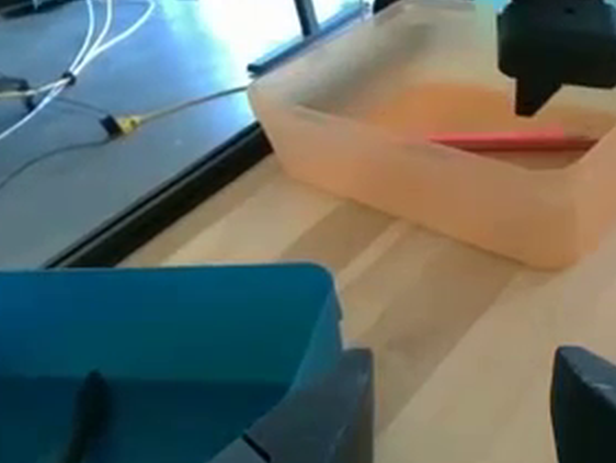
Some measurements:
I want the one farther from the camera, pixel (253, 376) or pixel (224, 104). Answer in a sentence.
Of pixel (253, 376) and pixel (224, 104), the one sitting further away is pixel (224, 104).

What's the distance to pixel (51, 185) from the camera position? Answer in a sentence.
The distance between the camera and pixel (51, 185) comes out to 2.80 metres.

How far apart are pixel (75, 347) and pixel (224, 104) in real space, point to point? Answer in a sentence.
The direct distance between pixel (75, 347) and pixel (224, 104) works out to 2.72 metres.

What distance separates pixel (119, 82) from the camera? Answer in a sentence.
The estimated depth of pixel (119, 82) from the camera is 3.58 metres.

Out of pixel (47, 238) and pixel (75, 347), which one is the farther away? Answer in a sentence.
Depth comparison of pixel (47, 238) and pixel (75, 347): the farther is pixel (47, 238).

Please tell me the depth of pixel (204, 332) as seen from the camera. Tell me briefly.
Looking through the camera, pixel (204, 332) is about 0.35 metres away.

